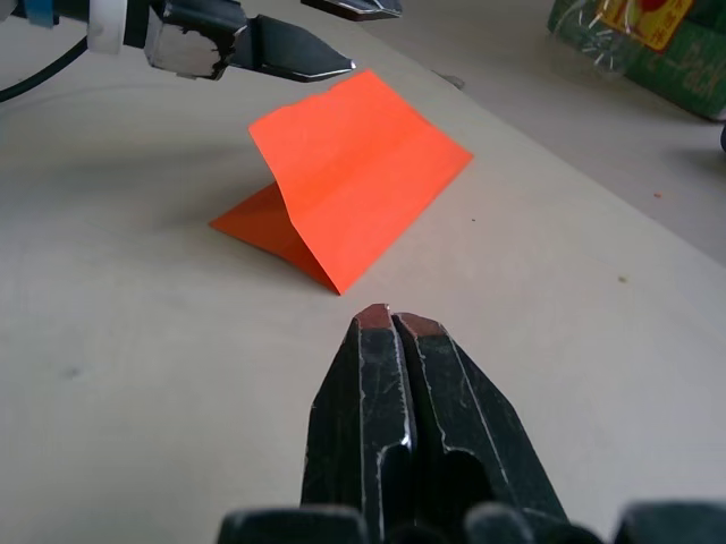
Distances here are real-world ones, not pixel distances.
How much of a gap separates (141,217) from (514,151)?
0.21 meters

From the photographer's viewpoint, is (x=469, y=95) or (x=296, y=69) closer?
(x=296, y=69)

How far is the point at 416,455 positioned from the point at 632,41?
0.44 metres

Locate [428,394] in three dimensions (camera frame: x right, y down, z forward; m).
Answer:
(0.010, 0.019, 0.066)

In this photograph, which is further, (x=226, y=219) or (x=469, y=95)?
(x=469, y=95)

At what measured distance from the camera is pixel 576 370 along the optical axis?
0.16 m

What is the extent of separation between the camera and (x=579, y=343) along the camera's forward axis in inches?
6.67

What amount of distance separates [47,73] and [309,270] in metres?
0.20

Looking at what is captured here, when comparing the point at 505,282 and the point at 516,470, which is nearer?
the point at 516,470

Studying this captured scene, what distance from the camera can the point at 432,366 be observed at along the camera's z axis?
0.234ft

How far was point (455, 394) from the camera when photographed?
67mm

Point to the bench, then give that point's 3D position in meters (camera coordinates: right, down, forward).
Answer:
(137,374), at (-0.074, 0.034, 0.143)

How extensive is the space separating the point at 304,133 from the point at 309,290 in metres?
0.07

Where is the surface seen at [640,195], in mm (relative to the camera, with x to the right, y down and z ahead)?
(161, -43, 255)

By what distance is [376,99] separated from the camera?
24.3 cm

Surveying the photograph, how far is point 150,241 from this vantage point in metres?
0.18

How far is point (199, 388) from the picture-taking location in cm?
14.1

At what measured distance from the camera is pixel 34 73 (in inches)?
10.19
